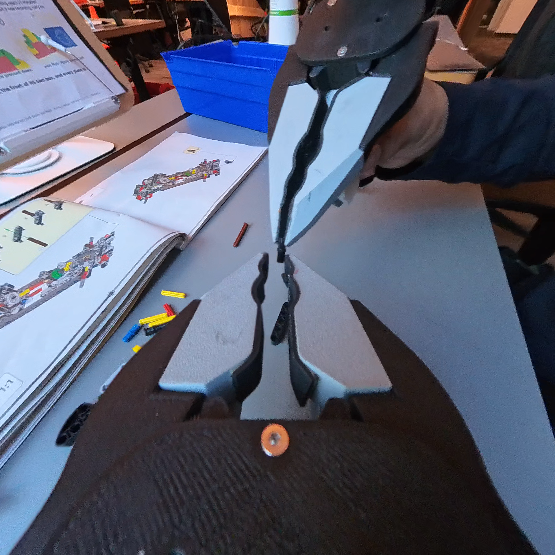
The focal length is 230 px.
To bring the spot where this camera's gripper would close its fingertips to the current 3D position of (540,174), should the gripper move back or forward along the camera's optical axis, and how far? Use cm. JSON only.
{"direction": "forward", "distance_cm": 9.4}

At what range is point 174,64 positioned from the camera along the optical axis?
47.0cm

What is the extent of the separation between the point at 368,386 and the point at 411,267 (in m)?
0.216

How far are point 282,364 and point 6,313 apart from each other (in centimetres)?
24.1

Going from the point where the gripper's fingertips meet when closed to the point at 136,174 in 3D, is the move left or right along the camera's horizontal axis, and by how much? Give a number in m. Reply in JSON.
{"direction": "left", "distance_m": 0.219}

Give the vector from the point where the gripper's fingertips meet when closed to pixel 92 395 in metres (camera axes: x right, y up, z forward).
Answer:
(-0.135, -0.101, 0.018)

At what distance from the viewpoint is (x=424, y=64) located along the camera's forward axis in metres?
0.118

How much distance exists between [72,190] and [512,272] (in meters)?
0.637

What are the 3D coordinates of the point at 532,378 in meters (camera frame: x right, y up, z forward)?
(0.190, -0.075, 0.174)

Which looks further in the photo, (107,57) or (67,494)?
(107,57)

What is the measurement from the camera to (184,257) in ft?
0.843

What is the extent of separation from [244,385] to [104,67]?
552 millimetres

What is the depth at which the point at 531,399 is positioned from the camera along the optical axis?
0.165 metres

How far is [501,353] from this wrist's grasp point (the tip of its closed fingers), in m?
0.197

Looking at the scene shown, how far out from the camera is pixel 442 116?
188 millimetres

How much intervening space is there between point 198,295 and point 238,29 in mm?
4163

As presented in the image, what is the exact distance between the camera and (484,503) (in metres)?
0.045

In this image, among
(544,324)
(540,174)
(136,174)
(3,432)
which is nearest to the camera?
(3,432)

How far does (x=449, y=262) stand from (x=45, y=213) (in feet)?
1.480

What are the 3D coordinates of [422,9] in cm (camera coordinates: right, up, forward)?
(7.3, 13.5, 11.7)

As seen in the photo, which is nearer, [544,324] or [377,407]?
[377,407]

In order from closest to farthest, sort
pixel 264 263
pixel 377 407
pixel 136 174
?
1. pixel 377 407
2. pixel 264 263
3. pixel 136 174

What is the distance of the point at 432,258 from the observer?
251mm

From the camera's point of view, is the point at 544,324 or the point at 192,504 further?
the point at 544,324

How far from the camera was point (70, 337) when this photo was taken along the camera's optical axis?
18.1 cm

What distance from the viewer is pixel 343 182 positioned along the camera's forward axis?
130 mm

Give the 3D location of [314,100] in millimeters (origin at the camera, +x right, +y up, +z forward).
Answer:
(22, 106, 140)
